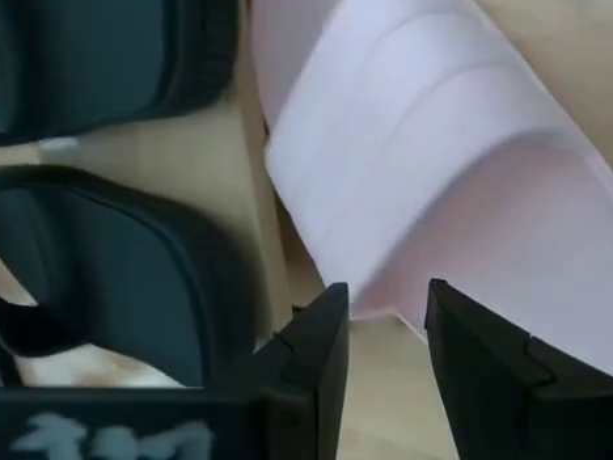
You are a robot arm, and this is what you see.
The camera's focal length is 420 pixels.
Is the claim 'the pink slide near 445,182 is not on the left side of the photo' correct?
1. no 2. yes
2
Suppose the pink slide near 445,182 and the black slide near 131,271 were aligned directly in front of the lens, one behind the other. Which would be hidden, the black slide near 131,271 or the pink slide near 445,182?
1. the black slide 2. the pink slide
1
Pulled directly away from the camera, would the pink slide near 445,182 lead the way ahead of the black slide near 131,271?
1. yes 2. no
2
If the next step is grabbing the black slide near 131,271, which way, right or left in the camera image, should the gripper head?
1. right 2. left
2
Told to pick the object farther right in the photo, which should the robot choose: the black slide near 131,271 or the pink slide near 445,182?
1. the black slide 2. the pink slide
2
